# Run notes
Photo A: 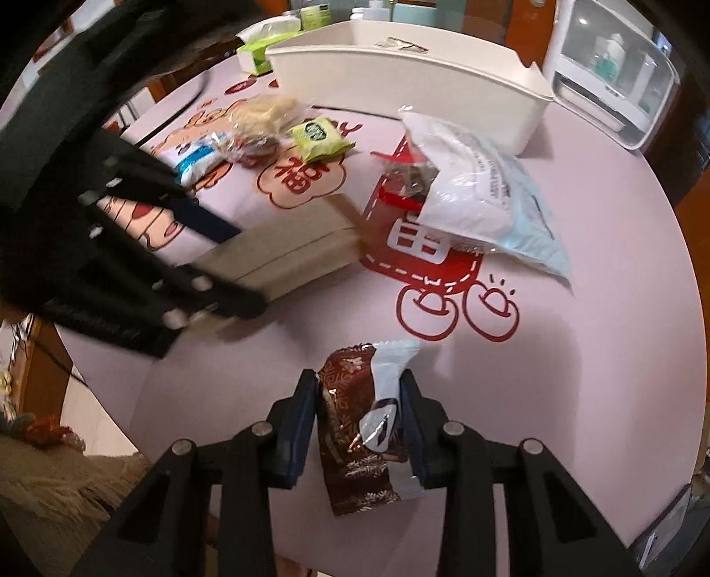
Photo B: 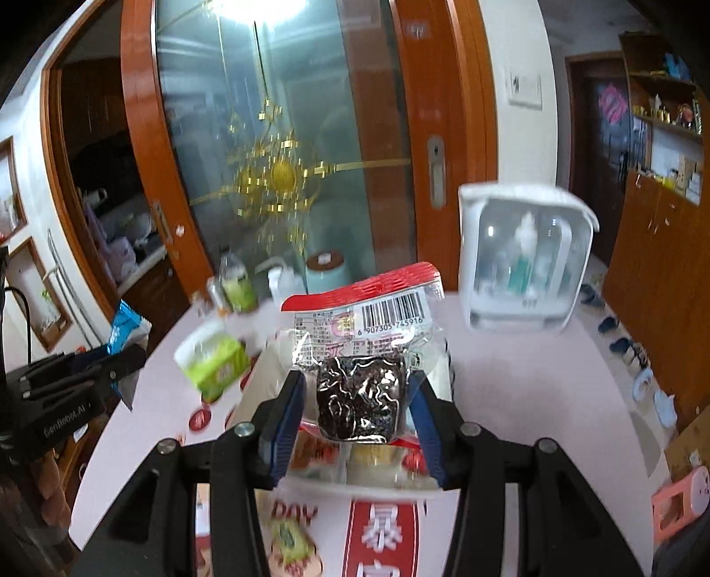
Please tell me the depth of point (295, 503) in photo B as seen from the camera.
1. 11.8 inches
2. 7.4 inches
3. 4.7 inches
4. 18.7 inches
1
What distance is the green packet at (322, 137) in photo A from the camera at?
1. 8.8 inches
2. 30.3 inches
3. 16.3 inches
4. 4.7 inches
1
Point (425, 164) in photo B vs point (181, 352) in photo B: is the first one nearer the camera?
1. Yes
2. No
2
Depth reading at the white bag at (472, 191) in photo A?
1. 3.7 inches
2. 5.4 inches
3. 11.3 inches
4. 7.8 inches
2
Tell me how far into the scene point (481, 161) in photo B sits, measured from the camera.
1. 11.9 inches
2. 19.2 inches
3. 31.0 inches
2
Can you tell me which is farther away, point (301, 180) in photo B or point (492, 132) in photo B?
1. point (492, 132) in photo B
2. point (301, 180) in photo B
2
